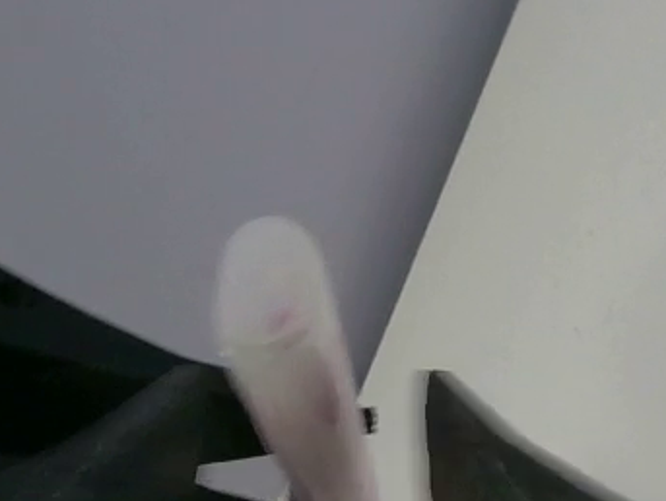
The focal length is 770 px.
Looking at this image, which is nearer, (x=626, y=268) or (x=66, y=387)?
(x=66, y=387)

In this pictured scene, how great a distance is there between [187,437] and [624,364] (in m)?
0.314

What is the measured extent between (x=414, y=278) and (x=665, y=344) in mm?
231

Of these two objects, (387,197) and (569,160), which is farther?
(387,197)

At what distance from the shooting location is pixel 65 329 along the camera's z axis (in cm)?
16.0

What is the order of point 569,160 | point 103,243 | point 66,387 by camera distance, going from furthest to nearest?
point 103,243, point 569,160, point 66,387

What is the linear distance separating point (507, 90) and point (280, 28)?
157 mm

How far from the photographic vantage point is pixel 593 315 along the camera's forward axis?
413mm

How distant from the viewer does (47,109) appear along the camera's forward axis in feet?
1.585

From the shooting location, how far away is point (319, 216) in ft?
1.906

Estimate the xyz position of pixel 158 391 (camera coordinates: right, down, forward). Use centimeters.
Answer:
(-2.9, 2.4, 12.6)

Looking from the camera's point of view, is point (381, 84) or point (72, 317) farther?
point (381, 84)

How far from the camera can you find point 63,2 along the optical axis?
0.463 m

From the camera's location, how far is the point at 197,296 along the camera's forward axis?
0.572 m

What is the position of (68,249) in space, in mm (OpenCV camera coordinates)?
(-180, 0, 523)

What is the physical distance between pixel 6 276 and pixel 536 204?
1.193 ft

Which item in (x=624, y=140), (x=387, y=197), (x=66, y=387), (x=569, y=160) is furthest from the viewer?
(x=387, y=197)

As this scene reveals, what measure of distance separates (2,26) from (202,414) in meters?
0.394

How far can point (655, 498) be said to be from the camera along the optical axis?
357mm

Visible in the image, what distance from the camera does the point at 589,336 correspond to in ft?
1.355

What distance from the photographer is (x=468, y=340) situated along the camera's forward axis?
1.650 ft

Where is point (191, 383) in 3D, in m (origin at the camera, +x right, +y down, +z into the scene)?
(-0.025, 0.023, 0.133)

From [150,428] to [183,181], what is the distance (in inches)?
17.26
